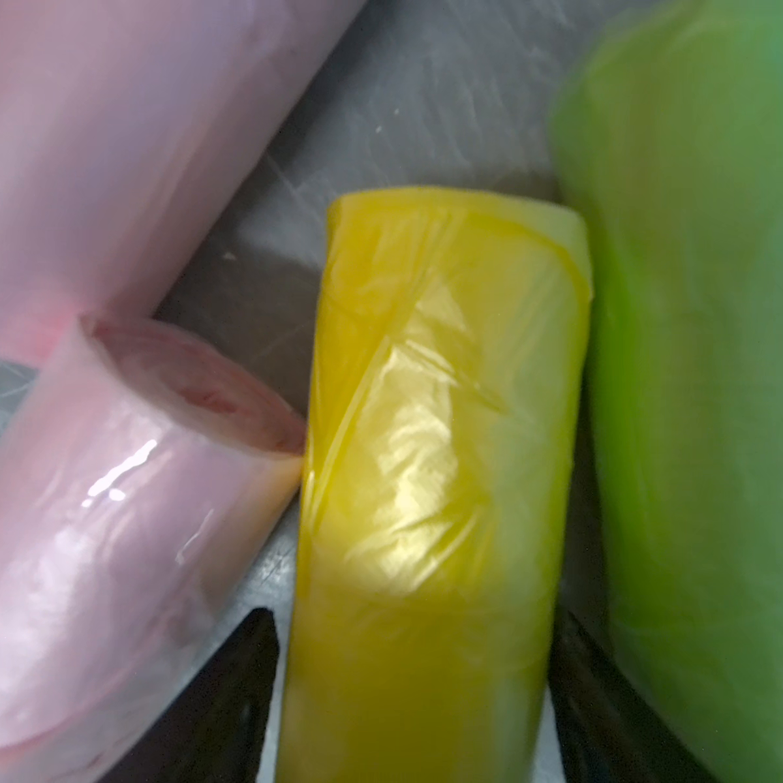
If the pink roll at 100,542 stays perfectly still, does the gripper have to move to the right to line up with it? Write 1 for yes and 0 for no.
0

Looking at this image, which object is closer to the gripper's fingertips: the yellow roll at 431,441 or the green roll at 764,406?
yellow roll

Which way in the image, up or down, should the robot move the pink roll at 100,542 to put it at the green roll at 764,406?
up

